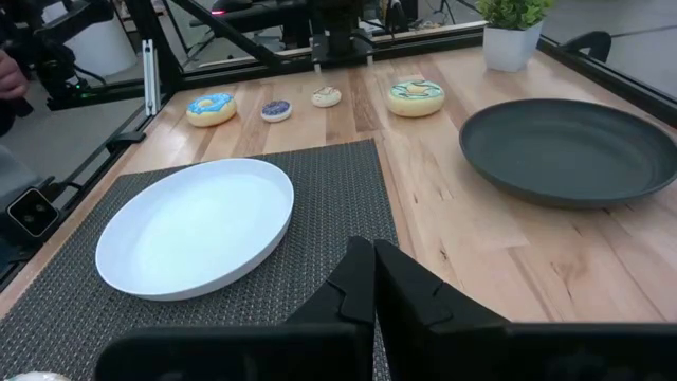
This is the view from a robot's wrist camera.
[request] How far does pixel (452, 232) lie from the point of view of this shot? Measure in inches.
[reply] about 12.3 inches
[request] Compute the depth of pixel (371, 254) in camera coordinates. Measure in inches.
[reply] about 3.7 inches
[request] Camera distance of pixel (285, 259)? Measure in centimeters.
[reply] about 31.0 centimeters
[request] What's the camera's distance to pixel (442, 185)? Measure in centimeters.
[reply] about 36.4 centimeters
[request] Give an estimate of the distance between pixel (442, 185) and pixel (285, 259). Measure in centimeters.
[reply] about 17.9 centimeters
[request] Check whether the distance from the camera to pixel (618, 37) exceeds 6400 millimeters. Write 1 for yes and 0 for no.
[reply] 0
